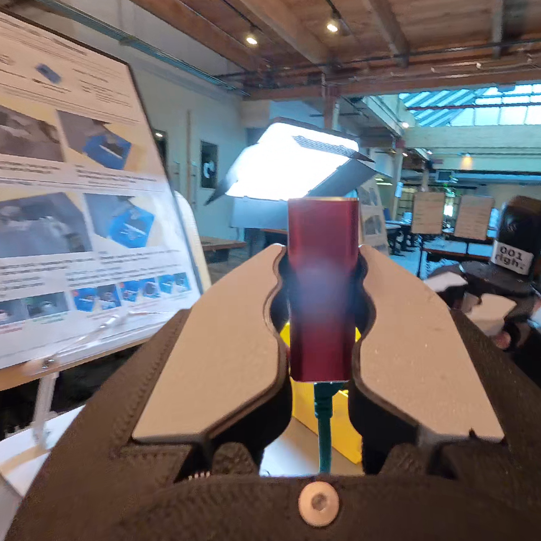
Operator: camera to pixel <365, 304> longer than camera to pixel <273, 188>?
Robot: no
Operator: How far into the scene is pixel <269, 170>, counting from the camera? Round it. Use a full sentence.
Robot: The range from the camera to pixel <269, 170> is 0.74 meters.
Operator: I'd like to know which is nearer the camera: pixel <50, 32> or pixel <249, 213>. Use a full sentence.
Robot: Of pixel <50, 32> and pixel <249, 213>, nearest the camera position is pixel <50, 32>.
Operator: How far away from the viewer does pixel <326, 306> sit? Round it. Use a full sentence.
Robot: From the look of it, pixel <326, 306> is 0.11 meters from the camera.
